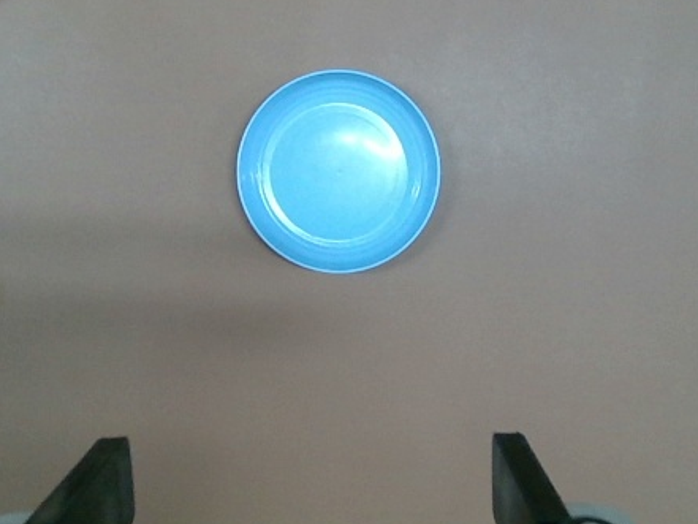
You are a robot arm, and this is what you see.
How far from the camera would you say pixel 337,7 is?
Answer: About 593 millimetres from the camera.
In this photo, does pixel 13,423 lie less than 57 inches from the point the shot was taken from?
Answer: yes
